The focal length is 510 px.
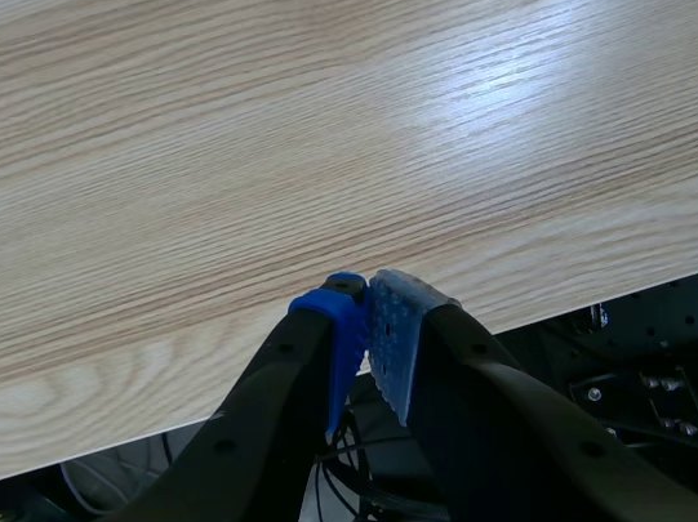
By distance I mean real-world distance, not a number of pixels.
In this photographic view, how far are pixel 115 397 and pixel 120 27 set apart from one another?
16.4 centimetres

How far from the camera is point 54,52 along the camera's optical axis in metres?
0.227

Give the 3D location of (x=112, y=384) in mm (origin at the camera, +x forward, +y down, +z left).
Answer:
(197, 50, 94)

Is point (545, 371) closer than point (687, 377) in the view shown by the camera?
No

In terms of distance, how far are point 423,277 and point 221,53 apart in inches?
5.14

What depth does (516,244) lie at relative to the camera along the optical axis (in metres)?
0.195

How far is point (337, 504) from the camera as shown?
2.802 ft

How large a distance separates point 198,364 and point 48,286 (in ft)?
0.243

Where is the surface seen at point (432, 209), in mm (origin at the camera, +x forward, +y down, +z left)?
(200, -20, -32)

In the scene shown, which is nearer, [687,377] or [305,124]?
[305,124]

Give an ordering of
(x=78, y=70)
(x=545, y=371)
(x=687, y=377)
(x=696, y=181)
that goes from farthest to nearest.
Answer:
(x=545, y=371), (x=687, y=377), (x=78, y=70), (x=696, y=181)

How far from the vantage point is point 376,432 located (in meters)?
0.414

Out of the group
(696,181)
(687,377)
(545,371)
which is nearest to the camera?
(696,181)

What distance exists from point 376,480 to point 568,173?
0.303m

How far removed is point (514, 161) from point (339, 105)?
7.3cm

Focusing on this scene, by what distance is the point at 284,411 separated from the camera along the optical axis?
72 mm

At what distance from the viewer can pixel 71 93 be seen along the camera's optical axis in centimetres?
22.2

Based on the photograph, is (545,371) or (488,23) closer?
(488,23)

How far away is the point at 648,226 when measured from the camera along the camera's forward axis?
0.192 meters

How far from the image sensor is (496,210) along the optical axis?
198mm

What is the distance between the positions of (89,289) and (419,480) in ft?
1.004

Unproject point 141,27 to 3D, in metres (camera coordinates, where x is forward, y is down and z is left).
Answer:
(0.225, -0.105, 0.094)

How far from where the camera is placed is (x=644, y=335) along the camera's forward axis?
40.0 cm
